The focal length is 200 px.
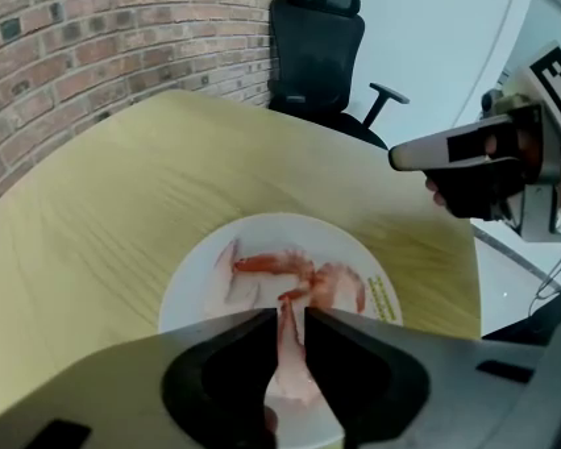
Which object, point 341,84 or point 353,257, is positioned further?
point 341,84

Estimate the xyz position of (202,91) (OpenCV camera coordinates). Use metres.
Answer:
(-0.302, -0.498, 0.629)

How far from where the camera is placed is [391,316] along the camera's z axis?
116 mm

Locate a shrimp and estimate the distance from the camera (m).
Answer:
(289,366), 0.118 m

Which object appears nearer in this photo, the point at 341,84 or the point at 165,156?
the point at 165,156

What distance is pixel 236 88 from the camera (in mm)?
768

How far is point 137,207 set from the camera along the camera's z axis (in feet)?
0.56

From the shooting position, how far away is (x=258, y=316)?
9.7 centimetres

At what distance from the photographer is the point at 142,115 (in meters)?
0.28

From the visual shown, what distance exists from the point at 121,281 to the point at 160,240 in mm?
44

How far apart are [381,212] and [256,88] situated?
39.32 inches

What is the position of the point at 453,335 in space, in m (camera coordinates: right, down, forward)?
(0.136, 0.091, 0.115)

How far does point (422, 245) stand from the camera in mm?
166

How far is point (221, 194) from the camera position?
186mm

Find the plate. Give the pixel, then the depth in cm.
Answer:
[182,292], 12.0 cm

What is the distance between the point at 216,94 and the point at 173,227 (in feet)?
2.54

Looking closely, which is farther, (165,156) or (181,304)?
(165,156)

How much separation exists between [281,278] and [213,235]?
0.06 m

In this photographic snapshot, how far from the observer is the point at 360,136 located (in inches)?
34.71
